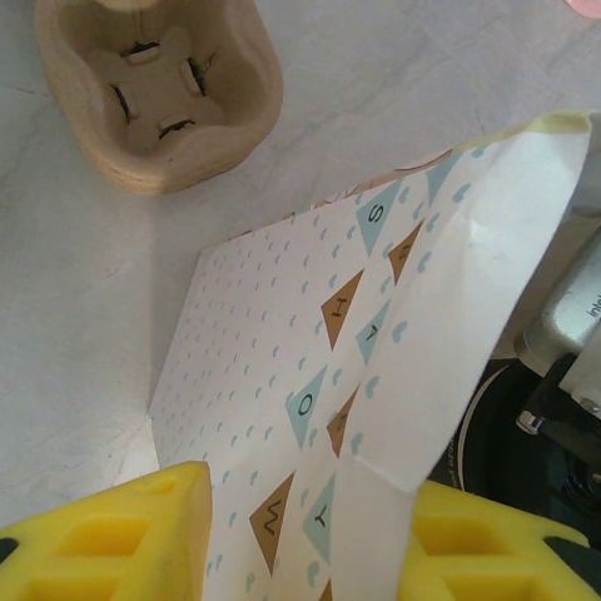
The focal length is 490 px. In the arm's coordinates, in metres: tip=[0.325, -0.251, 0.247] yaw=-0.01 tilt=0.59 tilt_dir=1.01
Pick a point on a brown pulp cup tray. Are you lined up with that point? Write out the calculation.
Brown pulp cup tray: pixel (167, 87)
Spot straight below the gripper: (280, 488)
Gap right in the image ≈ 0.000 m
Gap up in the image ≈ 0.161 m
Image right, in the arm's axes = (cos(yaw), sin(yaw)) = (cos(-0.01), sin(-0.01)) = (1.000, -0.010)
Image up, in the arm's axes = (-sin(yaw), cos(yaw)) = (0.010, 1.000)
Move = gap right * image right + gap up * image up = 0.000 * (1.000, -0.010) + 0.161 * (0.010, 1.000) = (0.002, 0.161) m
Goal = tip + move = (0.325, -0.251) + (0.002, 0.161) = (0.327, -0.090) m
Length of the move = sqrt(0.002^2 + 0.161^2) = 0.161 m
Lined up (within 0.02 m)? 0.161 >= 0.02, so no
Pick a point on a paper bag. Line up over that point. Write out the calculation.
Paper bag: pixel (339, 328)
Spot straight below the gripper: (280, 488)
Gap right in the image ≈ 0.013 m
Gap up in the image ≈ 0.030 m
Image right, in the arm's axes = (cos(yaw), sin(yaw)) = (cos(-0.01), sin(-0.01)) = (1.000, -0.010)
Image up, in the arm's axes = (-sin(yaw), cos(yaw)) = (0.010, 1.000)
Move = gap right * image right + gap up * image up = 0.013 * (1.000, -0.010) + 0.030 * (0.010, 1.000) = (0.013, 0.030) m
Goal = tip + move = (0.325, -0.251) + (0.013, 0.030) = (0.338, -0.221) m
Length of the move = sqrt(0.013^2 + 0.030^2) = 0.033 m
Lined up to begin with (within 0.02 m)? 0.033 >= 0.02, so no
